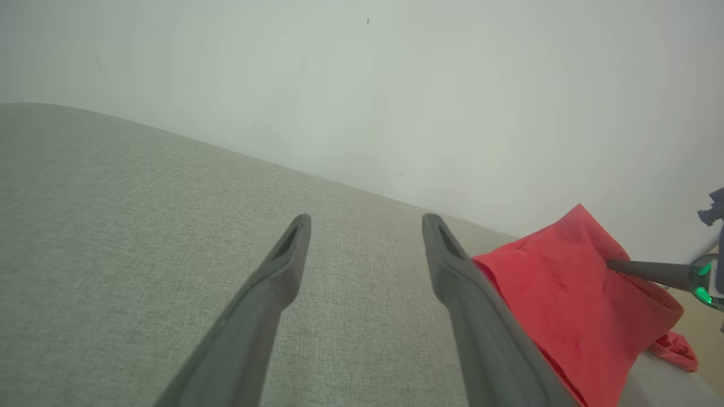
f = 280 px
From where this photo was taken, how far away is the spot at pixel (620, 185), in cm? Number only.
74.5

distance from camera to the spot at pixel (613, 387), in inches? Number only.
10.1

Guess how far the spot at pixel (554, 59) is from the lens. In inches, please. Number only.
21.4

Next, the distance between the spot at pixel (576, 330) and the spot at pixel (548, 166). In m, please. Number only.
0.519

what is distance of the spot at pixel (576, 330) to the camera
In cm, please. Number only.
28.6

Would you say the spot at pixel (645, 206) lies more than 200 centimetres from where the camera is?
no

